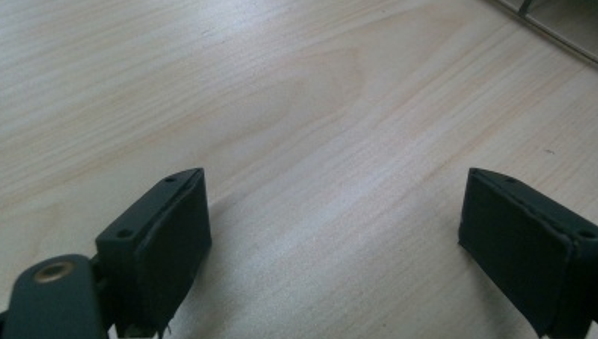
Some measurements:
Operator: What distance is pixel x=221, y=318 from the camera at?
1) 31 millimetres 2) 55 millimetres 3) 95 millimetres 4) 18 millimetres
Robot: 3
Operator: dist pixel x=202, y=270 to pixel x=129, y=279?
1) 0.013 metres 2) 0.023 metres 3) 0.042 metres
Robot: 3
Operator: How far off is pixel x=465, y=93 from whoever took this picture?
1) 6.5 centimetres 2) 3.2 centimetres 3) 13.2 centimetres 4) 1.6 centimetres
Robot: 3
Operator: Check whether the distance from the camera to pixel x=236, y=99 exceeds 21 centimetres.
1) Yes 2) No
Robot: 2
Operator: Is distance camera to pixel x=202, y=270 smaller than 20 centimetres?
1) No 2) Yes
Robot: 2
